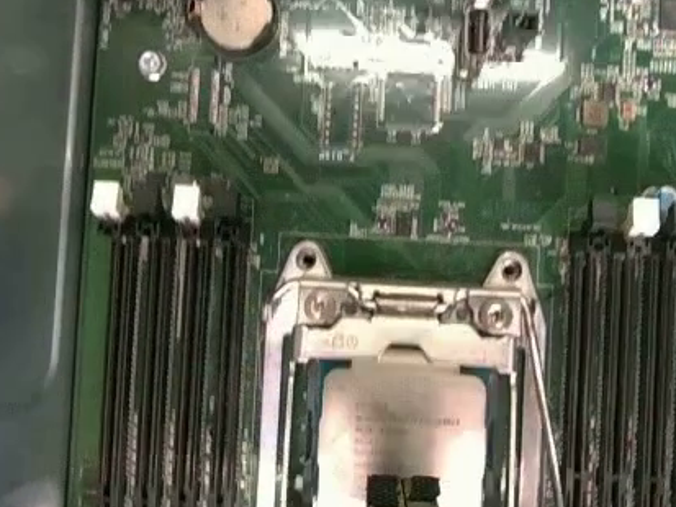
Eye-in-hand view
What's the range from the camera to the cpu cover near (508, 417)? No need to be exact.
about 17 centimeters

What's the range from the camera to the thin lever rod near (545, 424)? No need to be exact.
about 17 centimeters

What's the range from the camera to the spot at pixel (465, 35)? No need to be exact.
about 17 centimeters

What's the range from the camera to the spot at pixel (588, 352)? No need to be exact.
about 17 centimeters

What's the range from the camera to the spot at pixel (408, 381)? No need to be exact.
about 17 centimeters

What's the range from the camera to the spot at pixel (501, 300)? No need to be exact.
about 17 centimeters

